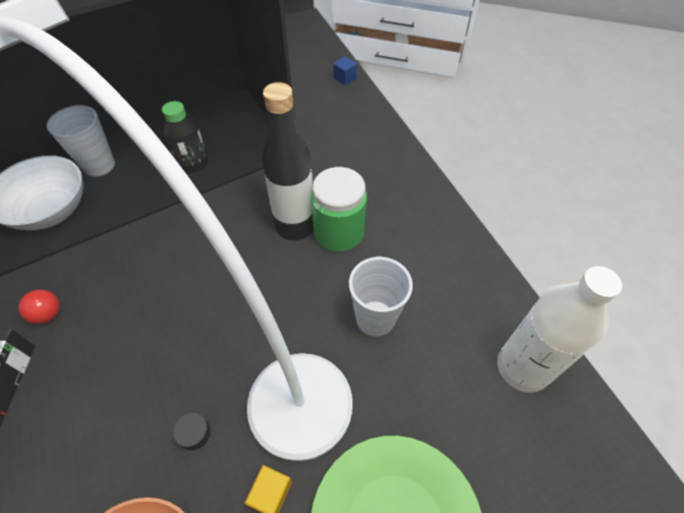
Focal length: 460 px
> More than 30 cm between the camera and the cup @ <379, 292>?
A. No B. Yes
B
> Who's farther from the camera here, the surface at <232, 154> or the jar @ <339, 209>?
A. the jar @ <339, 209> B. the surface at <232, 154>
B
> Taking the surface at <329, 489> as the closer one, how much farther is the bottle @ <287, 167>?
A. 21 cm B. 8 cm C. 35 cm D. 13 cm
B
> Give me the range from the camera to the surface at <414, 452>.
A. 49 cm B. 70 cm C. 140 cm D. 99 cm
A
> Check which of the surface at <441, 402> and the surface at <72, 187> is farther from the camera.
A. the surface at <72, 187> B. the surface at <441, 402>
A
